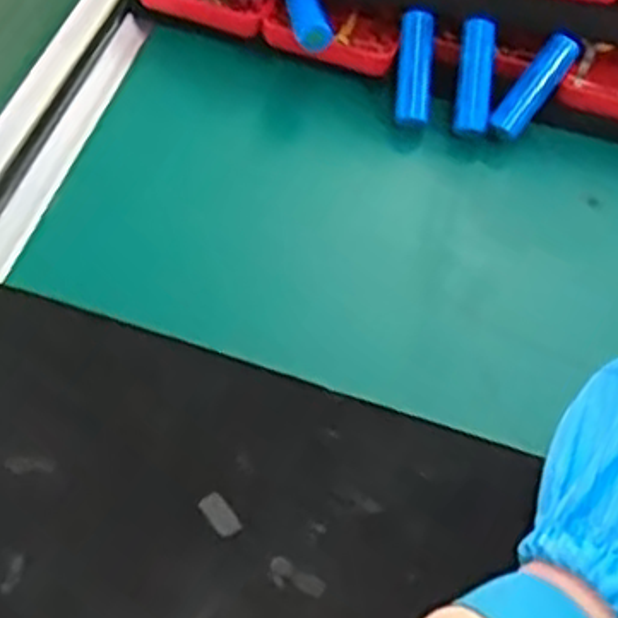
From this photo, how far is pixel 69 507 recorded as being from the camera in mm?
324

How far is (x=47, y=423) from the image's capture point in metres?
0.338

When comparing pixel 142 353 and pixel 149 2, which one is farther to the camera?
pixel 149 2

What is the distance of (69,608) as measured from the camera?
1.012 feet

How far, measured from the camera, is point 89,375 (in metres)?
0.347

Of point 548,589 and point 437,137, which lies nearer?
point 548,589

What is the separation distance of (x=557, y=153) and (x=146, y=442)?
229 millimetres

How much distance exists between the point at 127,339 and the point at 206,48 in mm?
175

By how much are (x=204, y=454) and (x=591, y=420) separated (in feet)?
0.391

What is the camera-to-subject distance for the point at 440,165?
443 millimetres

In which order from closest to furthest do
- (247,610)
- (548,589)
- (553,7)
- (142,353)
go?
(548,589) → (247,610) → (142,353) → (553,7)

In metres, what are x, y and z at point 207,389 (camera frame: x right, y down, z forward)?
(-0.034, 0.026, 0.349)

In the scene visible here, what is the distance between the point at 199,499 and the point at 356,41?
227mm

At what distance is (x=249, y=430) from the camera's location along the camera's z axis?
1.116 feet

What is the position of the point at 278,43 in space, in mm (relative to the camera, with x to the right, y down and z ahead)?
(-14, -119, 459)

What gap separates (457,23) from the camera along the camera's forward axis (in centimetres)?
45.4

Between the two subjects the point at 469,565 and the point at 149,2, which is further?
the point at 149,2

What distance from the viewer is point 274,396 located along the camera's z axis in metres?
0.352

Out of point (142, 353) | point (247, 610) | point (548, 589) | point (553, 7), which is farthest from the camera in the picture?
point (553, 7)

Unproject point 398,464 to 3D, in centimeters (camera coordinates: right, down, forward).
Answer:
(2.9, 5.0, 34.0)

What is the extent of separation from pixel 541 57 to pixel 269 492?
22.8 centimetres

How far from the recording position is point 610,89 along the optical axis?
1.510ft

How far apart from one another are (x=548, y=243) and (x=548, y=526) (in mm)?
173
